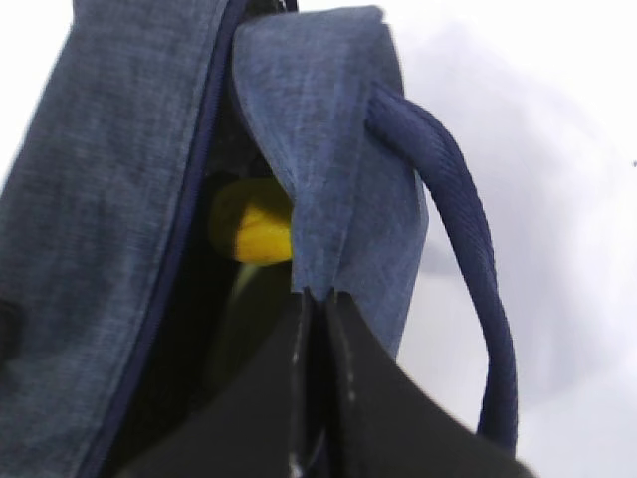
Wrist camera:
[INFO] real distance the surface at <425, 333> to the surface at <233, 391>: 249 mm
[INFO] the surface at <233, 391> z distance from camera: 76 mm
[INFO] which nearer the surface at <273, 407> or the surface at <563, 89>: the surface at <273, 407>
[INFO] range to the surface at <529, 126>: 344 mm
